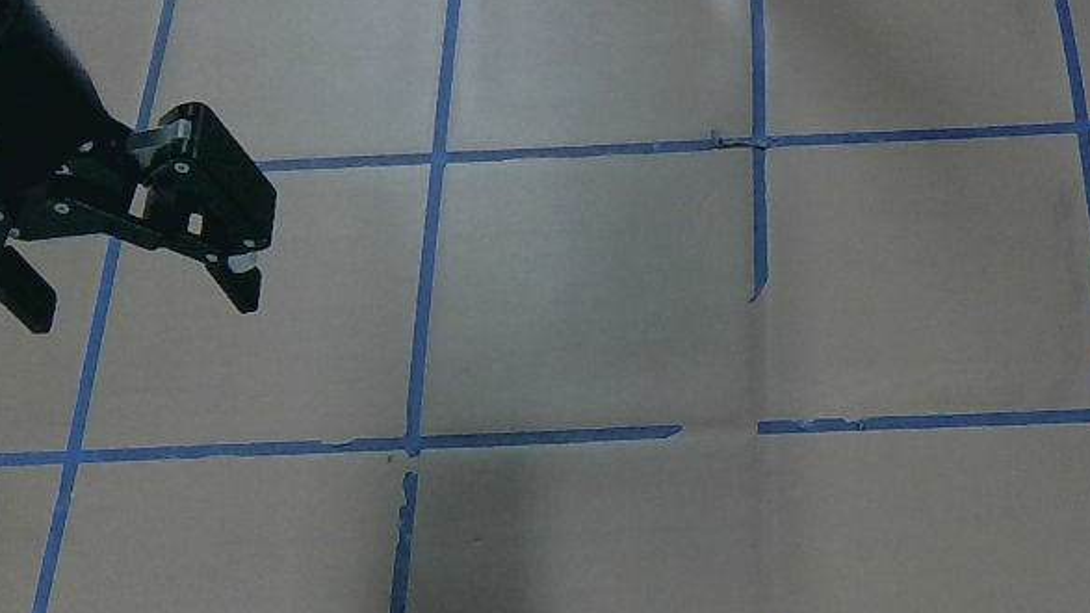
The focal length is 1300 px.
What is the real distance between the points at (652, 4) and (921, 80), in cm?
22.7
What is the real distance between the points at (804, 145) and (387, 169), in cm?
31.9
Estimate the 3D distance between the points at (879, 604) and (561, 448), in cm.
24.0
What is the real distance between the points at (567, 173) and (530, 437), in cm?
21.9
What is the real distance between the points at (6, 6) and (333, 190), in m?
0.582
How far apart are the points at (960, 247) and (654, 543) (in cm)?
31.0
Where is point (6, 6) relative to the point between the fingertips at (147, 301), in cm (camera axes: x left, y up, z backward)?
-2.3, 7.7, 15.0
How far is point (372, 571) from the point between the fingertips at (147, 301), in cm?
33.0
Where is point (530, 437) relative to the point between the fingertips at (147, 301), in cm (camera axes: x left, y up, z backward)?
-11.4, -5.6, -33.0
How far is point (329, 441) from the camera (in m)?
0.901
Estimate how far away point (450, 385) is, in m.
0.911
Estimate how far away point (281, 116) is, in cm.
102.2
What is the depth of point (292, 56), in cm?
104.2
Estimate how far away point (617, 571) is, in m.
0.847
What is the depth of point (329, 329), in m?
0.939
